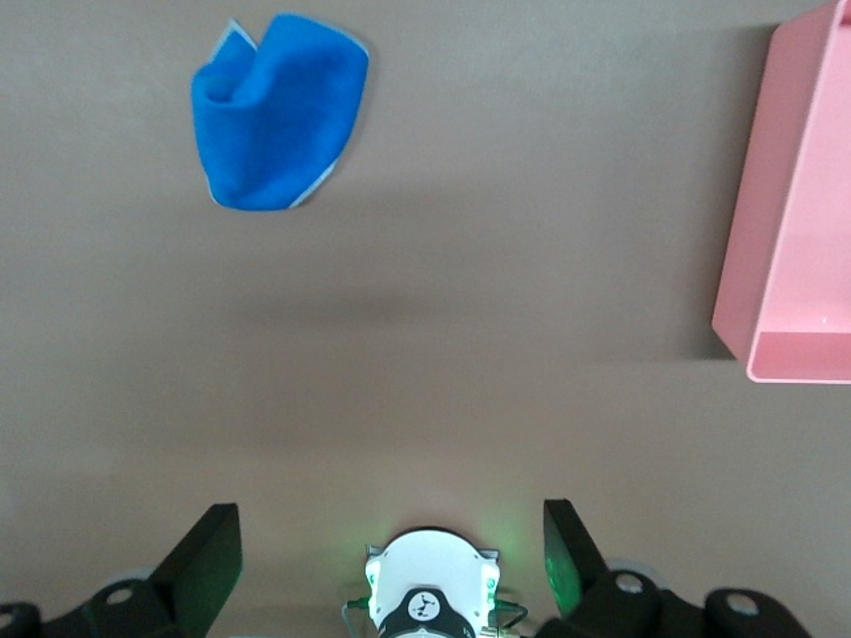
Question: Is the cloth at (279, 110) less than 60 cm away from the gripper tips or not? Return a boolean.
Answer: True

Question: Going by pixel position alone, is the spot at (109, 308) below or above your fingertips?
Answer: Above

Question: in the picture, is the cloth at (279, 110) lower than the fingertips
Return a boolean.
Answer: False

